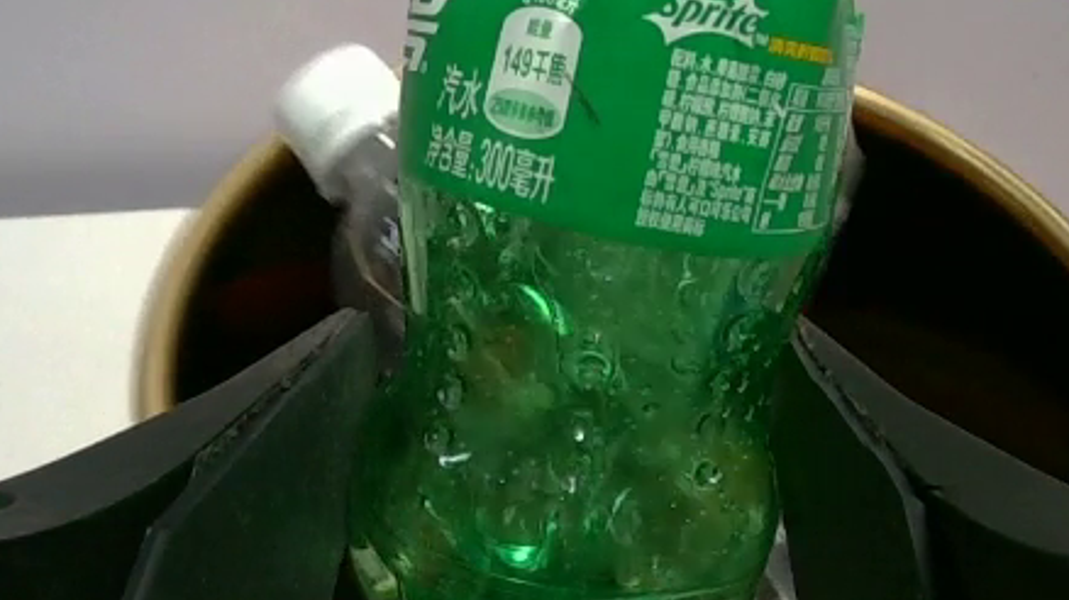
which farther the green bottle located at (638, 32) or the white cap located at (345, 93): white cap
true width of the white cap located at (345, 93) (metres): 0.030
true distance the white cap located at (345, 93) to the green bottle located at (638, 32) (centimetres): 12.3
